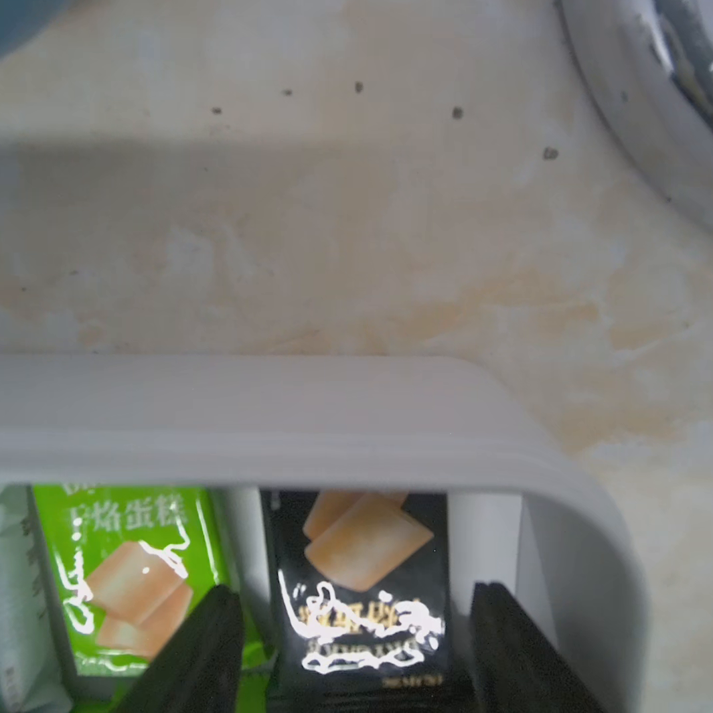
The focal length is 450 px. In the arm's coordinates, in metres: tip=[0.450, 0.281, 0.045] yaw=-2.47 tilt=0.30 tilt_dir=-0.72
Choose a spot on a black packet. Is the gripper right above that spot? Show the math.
Black packet: pixel (361, 622)
Going straight down, the gripper lands at: (365, 548)
Gap right in the image ≈ -0.001 m
Gap up in the image ≈ -0.019 m
Image right, in the arm's axes = (cos(yaw), sin(yaw)) = (cos(-2.47), sin(-2.47)) = (-0.783, -0.622)
Image up, in the arm's axes = (-sin(yaw), cos(yaw)) = (0.622, -0.783)
Move = gap right * image right + gap up * image up = -0.001 * (-0.783, -0.622) + (-0.019) * (0.622, -0.783) = (-0.011, 0.015) m
New position = tip + move = (0.450, 0.281) + (-0.011, 0.015) = (0.439, 0.296) m
Length of the move = sqrt((-0.011)^2 + 0.015^2) = 0.019 m
Lined up (within 0.02 m)? 0.019 < 0.02, so yes
